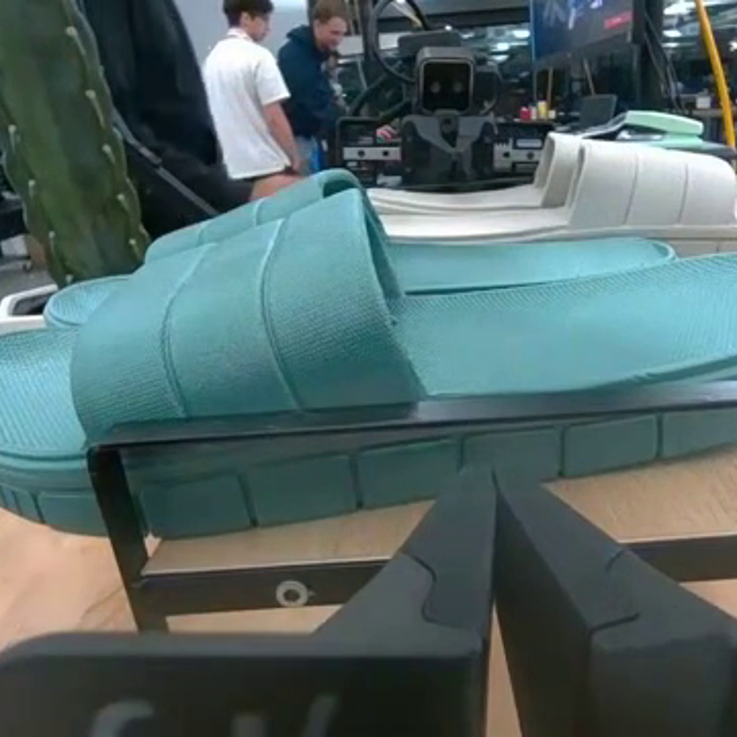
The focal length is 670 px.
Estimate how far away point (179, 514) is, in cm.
15.6
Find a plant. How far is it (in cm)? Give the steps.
Location: (27, 39)
Edge pixels: (1, 147), (114, 115)
Size in pixels = √((114 - 1)² + (147 - 115)²) = 117 px
Physical size ≈ 6.5 cm
Depth = focal length · physical size / size in pixels = 670 · 6.5 / 117 = 37.2 cm
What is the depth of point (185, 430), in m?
0.142
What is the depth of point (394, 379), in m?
0.148
